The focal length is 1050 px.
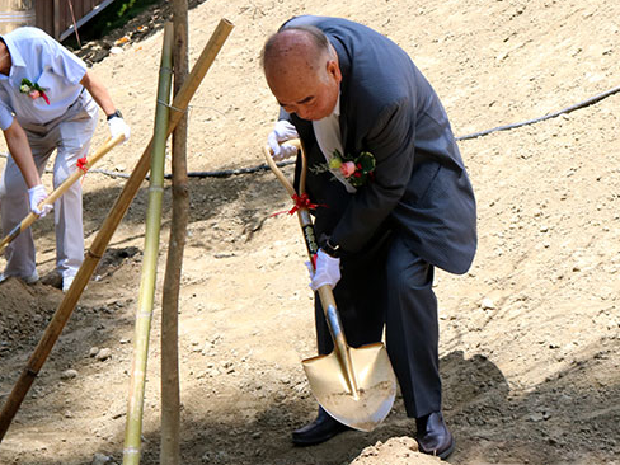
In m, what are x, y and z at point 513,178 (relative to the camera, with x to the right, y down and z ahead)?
(1.08, -0.29, 5.63)

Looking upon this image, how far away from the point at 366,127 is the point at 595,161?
2.65 metres

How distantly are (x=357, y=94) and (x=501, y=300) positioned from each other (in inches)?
73.6

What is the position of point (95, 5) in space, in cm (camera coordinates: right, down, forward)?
(-237, -251, 1152)

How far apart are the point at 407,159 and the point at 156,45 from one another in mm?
7454

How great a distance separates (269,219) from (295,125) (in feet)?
9.12

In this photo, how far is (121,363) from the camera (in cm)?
472

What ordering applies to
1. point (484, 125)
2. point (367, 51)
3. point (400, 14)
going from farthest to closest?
point (400, 14)
point (484, 125)
point (367, 51)

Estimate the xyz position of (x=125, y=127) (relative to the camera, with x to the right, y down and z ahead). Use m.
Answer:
(-0.95, -0.54, 5.35)

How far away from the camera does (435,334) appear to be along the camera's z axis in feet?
10.9

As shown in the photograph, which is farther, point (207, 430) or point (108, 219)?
point (207, 430)

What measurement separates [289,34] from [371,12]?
19.0 feet

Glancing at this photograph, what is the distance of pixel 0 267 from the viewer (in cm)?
622

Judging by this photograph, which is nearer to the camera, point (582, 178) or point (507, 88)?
point (582, 178)

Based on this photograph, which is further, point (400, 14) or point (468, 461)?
point (400, 14)

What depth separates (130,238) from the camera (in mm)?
6549

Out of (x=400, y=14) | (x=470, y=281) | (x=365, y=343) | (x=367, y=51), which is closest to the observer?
(x=367, y=51)

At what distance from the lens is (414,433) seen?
3502mm

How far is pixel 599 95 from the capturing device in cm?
591

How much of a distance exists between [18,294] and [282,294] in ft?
4.53

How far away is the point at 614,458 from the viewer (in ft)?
10.6

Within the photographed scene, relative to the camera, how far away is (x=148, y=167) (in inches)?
122

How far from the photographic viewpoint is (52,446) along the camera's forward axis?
3.95 metres
